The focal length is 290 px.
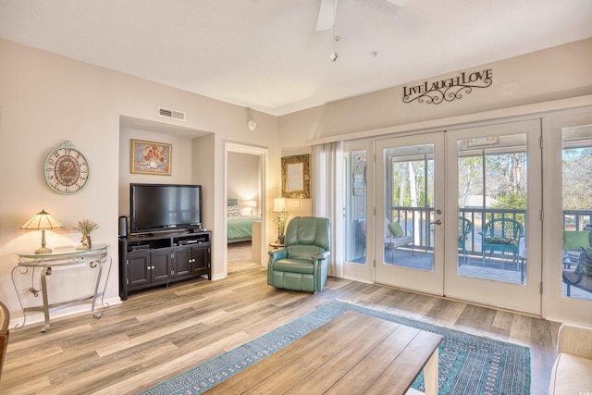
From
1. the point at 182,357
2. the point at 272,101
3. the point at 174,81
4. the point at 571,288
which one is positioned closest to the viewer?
the point at 182,357

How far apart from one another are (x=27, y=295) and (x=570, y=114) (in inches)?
235

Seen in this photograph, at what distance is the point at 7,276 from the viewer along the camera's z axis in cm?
299

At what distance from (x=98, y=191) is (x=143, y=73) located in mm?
1605

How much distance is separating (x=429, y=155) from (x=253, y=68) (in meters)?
2.57

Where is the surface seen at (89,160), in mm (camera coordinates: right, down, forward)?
(-2484, -445, 3500)

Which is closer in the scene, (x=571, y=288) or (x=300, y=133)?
(x=571, y=288)

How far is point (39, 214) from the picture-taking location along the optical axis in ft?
9.71

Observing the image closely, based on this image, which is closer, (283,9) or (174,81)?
(283,9)

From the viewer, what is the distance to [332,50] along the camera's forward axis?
3195mm

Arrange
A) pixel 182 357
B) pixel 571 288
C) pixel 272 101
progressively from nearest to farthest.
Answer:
pixel 182 357, pixel 571 288, pixel 272 101

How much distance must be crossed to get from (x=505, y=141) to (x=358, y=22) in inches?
86.7

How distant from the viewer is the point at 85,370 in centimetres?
226

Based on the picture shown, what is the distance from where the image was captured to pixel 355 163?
464cm

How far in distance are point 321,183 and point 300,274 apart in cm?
164

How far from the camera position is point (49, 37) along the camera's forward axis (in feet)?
9.68

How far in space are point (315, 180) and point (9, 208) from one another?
12.6 feet

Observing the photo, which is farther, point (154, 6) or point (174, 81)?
point (174, 81)

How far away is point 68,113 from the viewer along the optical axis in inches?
132

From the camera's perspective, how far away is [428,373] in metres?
1.85

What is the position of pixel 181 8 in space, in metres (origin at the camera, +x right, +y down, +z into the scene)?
(-0.98, -1.62, 2.51)

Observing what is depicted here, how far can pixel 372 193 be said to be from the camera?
439 centimetres

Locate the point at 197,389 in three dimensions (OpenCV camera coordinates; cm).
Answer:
(-68, 133, 201)
